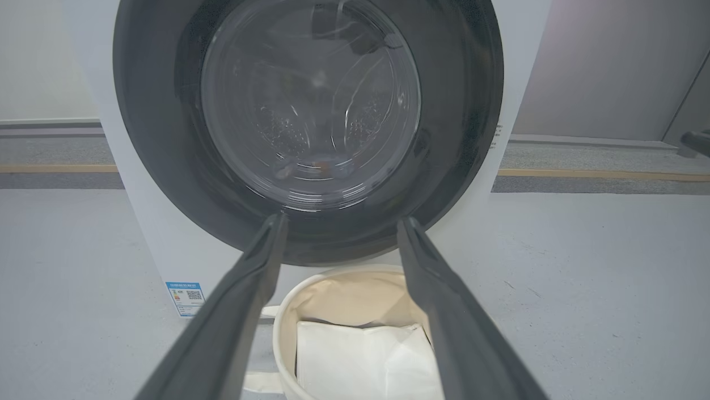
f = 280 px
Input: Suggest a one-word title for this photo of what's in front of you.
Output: Laundry
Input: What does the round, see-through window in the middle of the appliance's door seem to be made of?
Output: It seems to be made of clear glass or plastic.
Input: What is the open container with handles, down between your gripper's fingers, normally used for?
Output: It is normally used for holding or carrying things such as laundry.
Input: How far is the spot at pixel x=635, y=145 from me, looking through this camera? I need it in cm.
Output: I'd say 125.0 cm.
Input: depth of the spot at x=160, y=136
I need it in cm.
Output: That's 34.8 cm.
